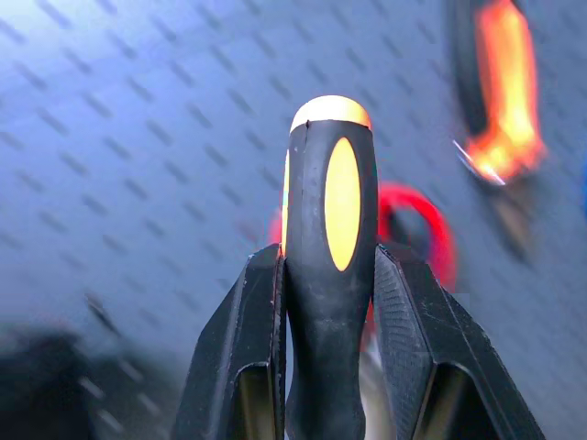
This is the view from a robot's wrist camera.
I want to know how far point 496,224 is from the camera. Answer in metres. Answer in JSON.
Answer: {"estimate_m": 0.236}
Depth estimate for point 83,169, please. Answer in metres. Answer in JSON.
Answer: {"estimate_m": 0.198}
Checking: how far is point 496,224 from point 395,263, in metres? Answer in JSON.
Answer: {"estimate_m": 0.192}
